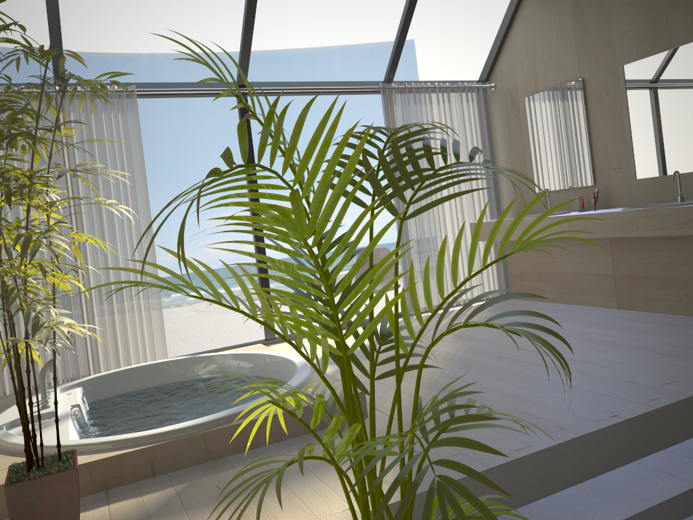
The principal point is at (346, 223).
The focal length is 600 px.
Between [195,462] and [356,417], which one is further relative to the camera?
[195,462]

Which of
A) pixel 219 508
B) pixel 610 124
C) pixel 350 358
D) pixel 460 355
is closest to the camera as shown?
pixel 350 358

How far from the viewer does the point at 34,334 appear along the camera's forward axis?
176cm

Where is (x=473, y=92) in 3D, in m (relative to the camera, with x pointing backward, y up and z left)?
(-5.76, 1.27, -1.22)

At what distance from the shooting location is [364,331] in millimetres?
1072

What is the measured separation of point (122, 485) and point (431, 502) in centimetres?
190

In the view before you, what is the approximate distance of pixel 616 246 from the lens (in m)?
4.59

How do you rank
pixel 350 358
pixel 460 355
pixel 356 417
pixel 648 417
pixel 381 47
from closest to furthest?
pixel 356 417 < pixel 350 358 < pixel 648 417 < pixel 460 355 < pixel 381 47

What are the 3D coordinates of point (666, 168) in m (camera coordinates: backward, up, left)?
(-4.29, 0.40, -2.30)

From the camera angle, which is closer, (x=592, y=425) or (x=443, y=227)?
(x=592, y=425)

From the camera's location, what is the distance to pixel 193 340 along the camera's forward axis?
48.2 feet

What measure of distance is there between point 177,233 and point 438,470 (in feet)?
43.5

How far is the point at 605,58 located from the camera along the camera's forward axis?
465 cm

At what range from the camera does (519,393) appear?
290 centimetres

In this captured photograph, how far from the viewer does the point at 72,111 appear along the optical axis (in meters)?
4.27

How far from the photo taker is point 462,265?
220 inches

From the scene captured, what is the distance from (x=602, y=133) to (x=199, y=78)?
12040mm

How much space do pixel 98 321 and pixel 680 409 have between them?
3.64 m

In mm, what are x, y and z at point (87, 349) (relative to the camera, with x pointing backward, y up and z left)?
(-4188, -873, 1810)

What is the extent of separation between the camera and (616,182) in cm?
469

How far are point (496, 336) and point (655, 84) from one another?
2.14 m

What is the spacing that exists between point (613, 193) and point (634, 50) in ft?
3.55

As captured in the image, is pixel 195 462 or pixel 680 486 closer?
pixel 680 486
